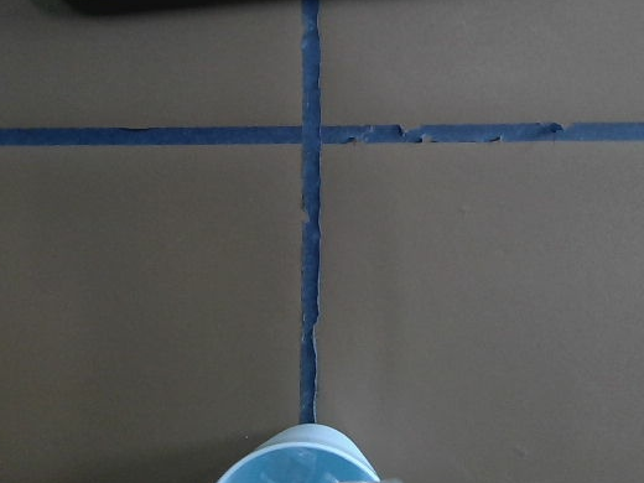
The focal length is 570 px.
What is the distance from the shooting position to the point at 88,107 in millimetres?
314

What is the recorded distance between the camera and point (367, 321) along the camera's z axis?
0.974 feet

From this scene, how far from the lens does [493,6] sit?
31.1cm

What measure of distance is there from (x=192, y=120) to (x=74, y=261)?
0.099 metres

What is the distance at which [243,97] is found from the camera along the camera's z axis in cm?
31.1

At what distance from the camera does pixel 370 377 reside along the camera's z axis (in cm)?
29.4

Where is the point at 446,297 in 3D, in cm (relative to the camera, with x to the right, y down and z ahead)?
(6.4, 2.9, 29.7)

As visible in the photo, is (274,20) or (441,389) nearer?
(441,389)

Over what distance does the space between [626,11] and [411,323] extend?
0.202 m

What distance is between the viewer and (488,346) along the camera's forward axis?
293 millimetres

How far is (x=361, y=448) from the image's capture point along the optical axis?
291 mm

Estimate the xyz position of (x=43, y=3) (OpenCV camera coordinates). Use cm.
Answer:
(-15.6, -13.4, 32.2)

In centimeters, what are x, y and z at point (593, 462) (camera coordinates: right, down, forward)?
(13.6, 11.1, 28.5)

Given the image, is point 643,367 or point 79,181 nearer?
point 643,367

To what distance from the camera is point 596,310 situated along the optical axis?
293 mm

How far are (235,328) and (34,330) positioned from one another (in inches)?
4.28

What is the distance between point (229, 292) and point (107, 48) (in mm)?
152

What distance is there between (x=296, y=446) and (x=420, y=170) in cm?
15.7

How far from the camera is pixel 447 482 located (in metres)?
0.287

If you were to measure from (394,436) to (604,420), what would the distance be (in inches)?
4.17
